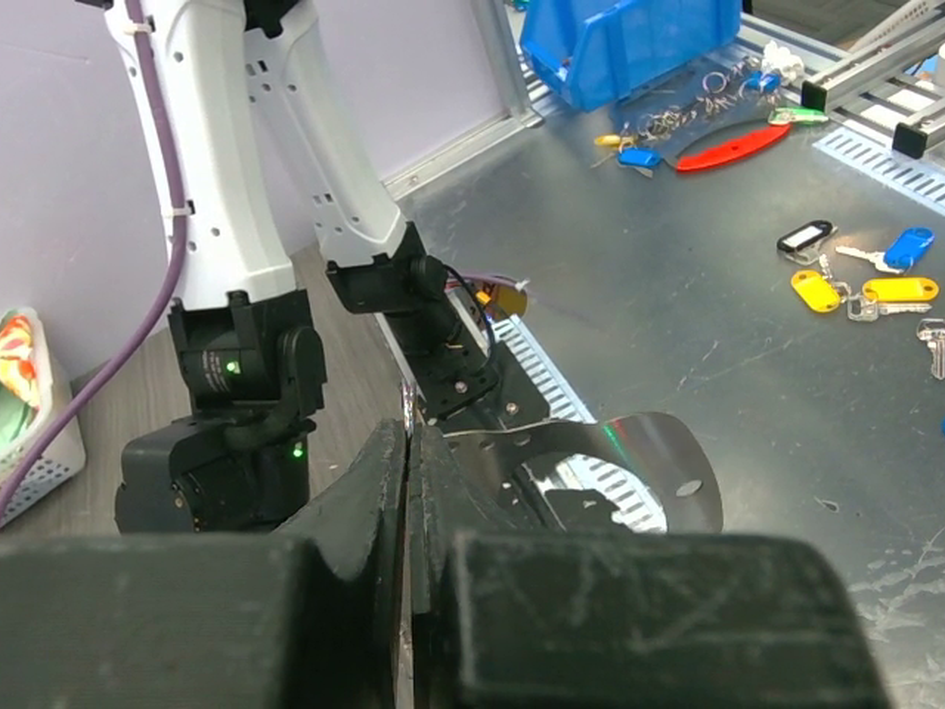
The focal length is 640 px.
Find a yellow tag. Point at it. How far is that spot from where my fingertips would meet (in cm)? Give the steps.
Where the fingertips would meet: at (404, 435), depth ≈ 14.9 cm
Yellow tag: at (817, 291), depth ≈ 52.1 cm
Ahead = object depth − fingertip depth = 52.1 − 14.9 = 37.2 cm
Right of the fingertips ≈ 33.4 cm
Down from the fingertips ≈ -7.3 cm
Distance = √(ahead² + right² + down²) = √(37.2² + 33.4² + (-7.3)²) = 50.5 cm
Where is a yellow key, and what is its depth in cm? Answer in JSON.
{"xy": [882, 288], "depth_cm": 50.1}
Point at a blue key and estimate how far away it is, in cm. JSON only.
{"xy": [913, 244], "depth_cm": 51.5}
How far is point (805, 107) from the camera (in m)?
0.66
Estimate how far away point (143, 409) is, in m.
0.77
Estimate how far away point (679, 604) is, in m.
0.03
